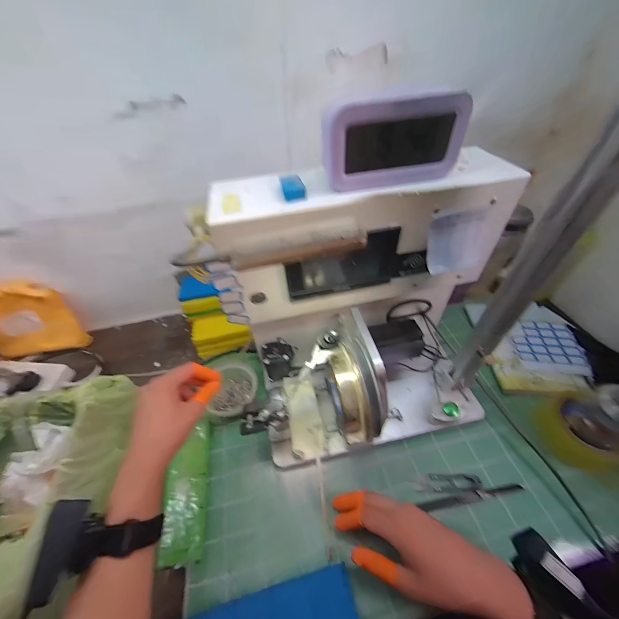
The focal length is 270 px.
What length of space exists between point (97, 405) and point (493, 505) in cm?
58.2

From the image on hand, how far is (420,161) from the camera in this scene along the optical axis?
11.28 inches

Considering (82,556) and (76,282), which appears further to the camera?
(76,282)

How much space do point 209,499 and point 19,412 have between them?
313 mm

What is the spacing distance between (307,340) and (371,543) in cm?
29.3

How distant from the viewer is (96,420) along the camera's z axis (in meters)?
0.394

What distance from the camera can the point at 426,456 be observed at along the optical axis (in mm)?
416

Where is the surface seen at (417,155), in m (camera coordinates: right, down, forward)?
(0.112, -0.161, 0.281)

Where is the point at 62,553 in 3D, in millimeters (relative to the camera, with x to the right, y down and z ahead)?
(-219, 215, 239)

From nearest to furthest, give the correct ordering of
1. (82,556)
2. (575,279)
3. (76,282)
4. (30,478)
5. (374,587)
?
(82,556) < (374,587) < (30,478) < (575,279) < (76,282)

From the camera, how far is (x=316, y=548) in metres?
0.355

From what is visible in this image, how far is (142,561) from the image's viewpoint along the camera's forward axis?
27.4cm

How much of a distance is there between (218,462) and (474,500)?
1.223 ft

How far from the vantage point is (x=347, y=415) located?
11.83 inches

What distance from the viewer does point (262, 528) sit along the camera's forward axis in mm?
370

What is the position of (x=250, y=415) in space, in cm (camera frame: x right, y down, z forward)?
(-7.6, 13.7, 34.8)

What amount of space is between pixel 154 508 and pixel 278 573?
0.186 m

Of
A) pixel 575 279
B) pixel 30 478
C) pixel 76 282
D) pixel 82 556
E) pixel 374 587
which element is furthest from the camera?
pixel 76 282

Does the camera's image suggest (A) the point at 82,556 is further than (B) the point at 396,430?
No

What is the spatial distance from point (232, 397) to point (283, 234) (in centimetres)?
38.0

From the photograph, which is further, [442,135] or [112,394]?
[112,394]

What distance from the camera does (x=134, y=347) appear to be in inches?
23.72

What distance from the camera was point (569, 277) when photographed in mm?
478
